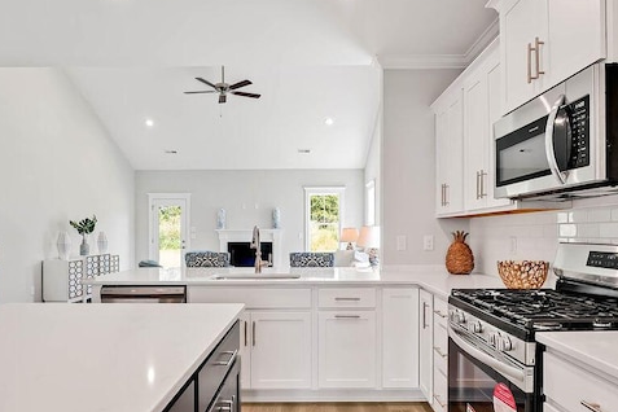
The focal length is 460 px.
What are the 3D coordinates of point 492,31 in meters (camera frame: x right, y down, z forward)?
(1.24, -1.17, 3.14)

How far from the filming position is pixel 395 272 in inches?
141

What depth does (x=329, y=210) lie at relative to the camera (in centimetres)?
1005

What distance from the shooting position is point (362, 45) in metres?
3.50

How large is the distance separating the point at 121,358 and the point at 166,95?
701 cm

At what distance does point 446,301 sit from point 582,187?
101cm

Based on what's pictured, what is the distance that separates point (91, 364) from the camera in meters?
1.06

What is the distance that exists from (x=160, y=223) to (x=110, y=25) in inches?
282

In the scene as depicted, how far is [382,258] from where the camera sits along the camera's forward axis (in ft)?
12.0

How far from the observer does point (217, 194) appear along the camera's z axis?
9.93 metres

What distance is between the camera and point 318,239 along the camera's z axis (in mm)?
10054

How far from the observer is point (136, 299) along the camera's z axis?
10.5 feet

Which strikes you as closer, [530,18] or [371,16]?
[530,18]

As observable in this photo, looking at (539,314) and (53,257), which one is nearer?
(539,314)

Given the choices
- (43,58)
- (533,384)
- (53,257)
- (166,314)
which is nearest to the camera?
(533,384)

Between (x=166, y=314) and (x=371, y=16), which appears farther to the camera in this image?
(x=371, y=16)

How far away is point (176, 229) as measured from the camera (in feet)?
32.7

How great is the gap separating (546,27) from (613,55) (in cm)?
45

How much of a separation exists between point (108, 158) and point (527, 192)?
821cm

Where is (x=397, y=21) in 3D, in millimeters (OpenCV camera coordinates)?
(595, -1239, 3150)

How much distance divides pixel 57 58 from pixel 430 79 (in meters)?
3.01

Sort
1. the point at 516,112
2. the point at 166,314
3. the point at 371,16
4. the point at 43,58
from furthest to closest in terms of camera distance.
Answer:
the point at 43,58
the point at 371,16
the point at 516,112
the point at 166,314

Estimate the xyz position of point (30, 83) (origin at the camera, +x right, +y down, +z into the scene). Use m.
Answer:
(-3.75, -1.64, 6.36)
